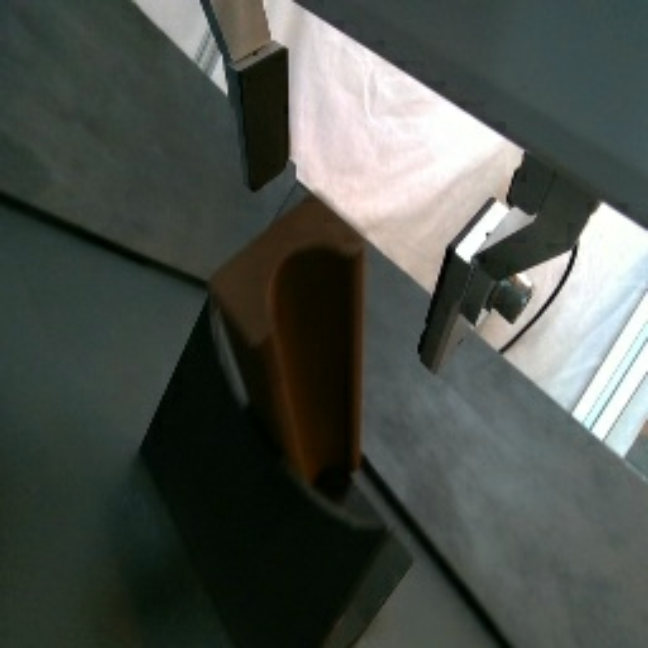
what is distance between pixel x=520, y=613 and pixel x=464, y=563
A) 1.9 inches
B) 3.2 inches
A
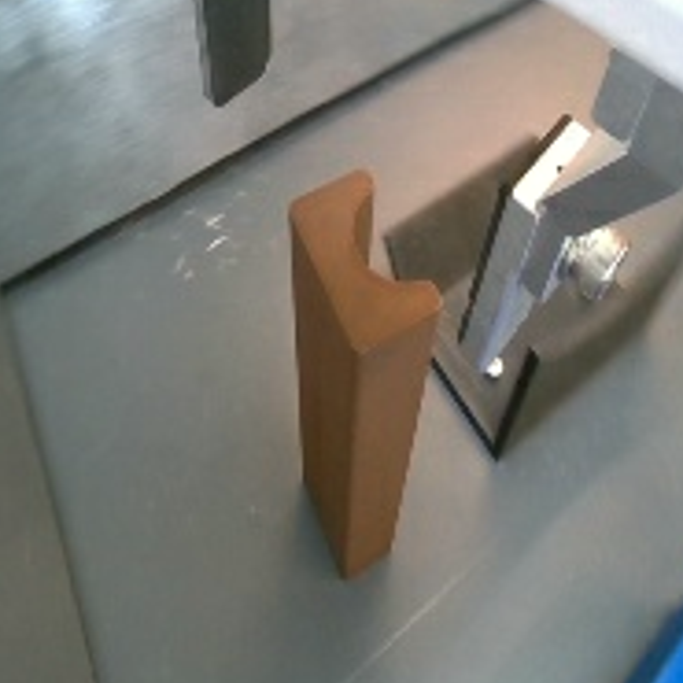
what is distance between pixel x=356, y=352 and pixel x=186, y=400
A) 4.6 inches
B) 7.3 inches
B
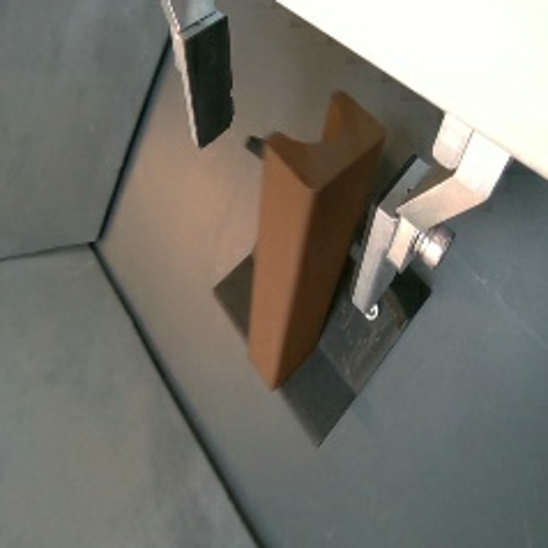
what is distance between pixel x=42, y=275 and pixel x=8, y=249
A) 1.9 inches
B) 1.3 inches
A
